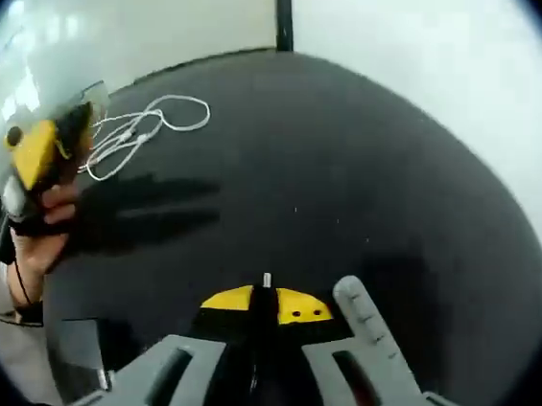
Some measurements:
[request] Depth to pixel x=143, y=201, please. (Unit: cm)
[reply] The camera sees pixel x=143, y=201 at a depth of 17.4cm.
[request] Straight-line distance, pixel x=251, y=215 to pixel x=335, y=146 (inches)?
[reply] Straight-line distance, pixel x=251, y=215 to pixel x=335, y=146: 4.9in.
